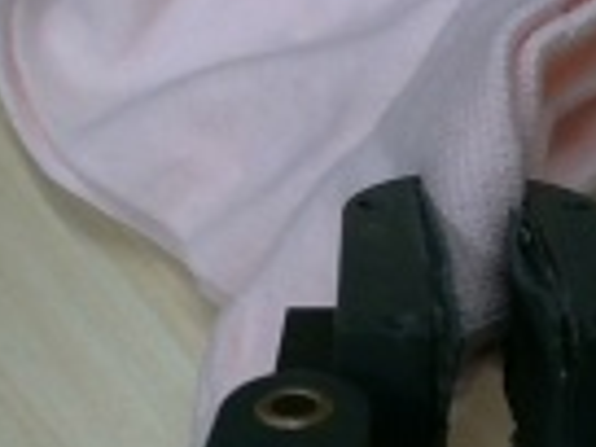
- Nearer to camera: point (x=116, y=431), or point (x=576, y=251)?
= point (x=576, y=251)
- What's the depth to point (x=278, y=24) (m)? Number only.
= 0.19
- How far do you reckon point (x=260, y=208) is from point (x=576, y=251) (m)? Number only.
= 0.10
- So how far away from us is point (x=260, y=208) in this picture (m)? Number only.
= 0.18
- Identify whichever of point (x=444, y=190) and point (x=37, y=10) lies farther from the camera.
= point (x=37, y=10)
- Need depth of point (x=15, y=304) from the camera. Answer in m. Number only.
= 0.20
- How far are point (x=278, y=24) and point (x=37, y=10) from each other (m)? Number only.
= 0.06
